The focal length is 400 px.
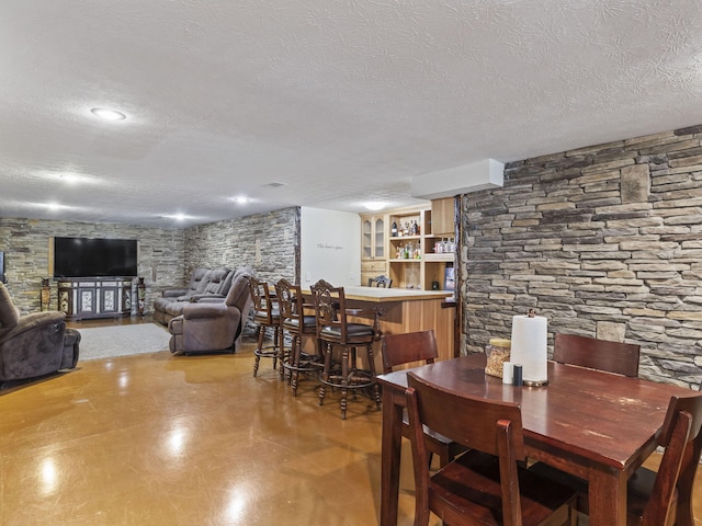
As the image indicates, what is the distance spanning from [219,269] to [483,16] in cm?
714

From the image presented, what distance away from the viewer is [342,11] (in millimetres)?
1460

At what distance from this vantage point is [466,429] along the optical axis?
117 cm

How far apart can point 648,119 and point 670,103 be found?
0.25 metres

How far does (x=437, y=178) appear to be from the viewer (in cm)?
397

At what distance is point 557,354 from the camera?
2316 mm

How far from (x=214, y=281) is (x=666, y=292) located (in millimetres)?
6833

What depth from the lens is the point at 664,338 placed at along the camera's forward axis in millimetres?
2734

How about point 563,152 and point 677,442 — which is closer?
point 677,442

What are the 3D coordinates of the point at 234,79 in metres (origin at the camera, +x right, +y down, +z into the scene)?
(-0.59, -0.92, 2.00)

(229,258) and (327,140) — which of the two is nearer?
(327,140)

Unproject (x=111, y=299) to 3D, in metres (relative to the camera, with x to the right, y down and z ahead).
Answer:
(-5.22, 0.80, 8.69)

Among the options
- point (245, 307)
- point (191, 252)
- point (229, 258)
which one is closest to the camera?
point (245, 307)

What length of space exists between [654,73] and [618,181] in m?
1.17

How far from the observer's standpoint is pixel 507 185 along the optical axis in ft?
11.8

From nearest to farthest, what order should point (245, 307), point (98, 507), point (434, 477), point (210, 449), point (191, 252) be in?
point (434, 477), point (98, 507), point (210, 449), point (245, 307), point (191, 252)

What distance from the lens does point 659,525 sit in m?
1.23

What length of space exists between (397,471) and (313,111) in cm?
199

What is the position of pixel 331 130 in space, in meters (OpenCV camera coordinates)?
(-0.13, -0.92, 2.77)

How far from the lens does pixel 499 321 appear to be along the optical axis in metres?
3.65

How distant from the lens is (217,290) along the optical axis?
283 inches

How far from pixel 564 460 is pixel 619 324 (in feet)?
7.22

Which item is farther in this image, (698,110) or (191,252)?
(191,252)
